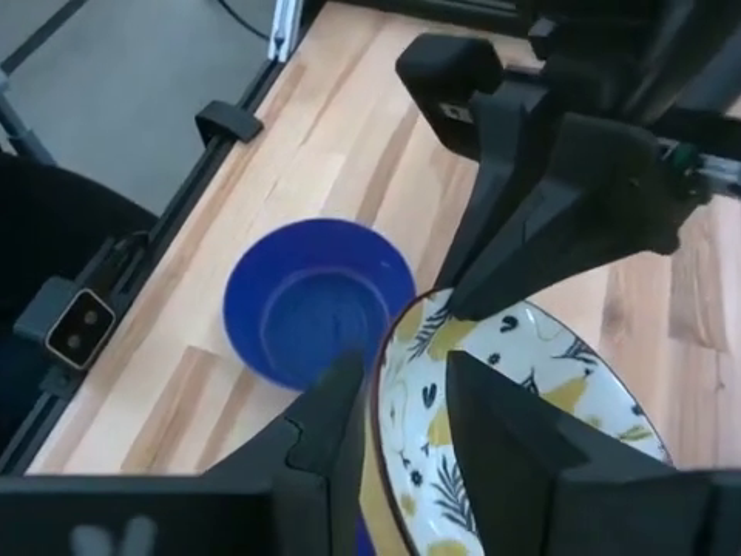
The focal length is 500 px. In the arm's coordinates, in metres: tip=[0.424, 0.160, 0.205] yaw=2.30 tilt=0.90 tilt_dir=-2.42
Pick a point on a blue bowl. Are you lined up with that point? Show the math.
Blue bowl: pixel (318, 292)
Going straight down, the gripper lands at: (395, 415)
Gap right in the picture ≈ -0.037 m
Gap up in the picture ≈ 0.134 m
Picture right, in the arm's axes = (cos(yaw), sin(yaw)) = (cos(2.30), sin(2.30)) = (-0.666, 0.746)
Picture up, in the arm's axes = (-sin(yaw), cos(yaw)) = (-0.746, -0.666)
Move = gap right × picture right + gap up × picture up = -0.037 × (-0.666, 0.746) + 0.134 × (-0.746, -0.666) = (-0.075, -0.117) m
Goal = tip + move = (0.424, 0.160) + (-0.075, -0.117) = (0.349, 0.043) m
Distance to move = √((-0.075)² + (-0.117)²) = 0.139 m
Lined up (within 0.02 m)? 0.139 ≥ 0.02, so no
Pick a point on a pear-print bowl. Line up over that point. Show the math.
Pear-print bowl: pixel (517, 340)
Going straight down, the gripper lands at: (395, 415)
Gap right in the picture ≈ 0.050 m
Gap up in the picture ≈ 0.038 m
Picture right, in the arm's axes = (cos(yaw), sin(yaw)) = (cos(2.30), sin(2.30)) = (-0.666, 0.746)
Picture up, in the arm's axes = (-sin(yaw), cos(yaw)) = (-0.746, -0.666)
Move = gap right × picture right + gap up × picture up = 0.050 × (-0.666, 0.746) + 0.038 × (-0.746, -0.666) = (-0.062, 0.012) m
Goal = tip + move = (0.424, 0.160) + (-0.062, 0.012) = (0.362, 0.172) m
Distance to move = √((-0.062)² + 0.012²) = 0.063 m
Already lined up (within 0.02 m)? 0.063 ≥ 0.02, so no
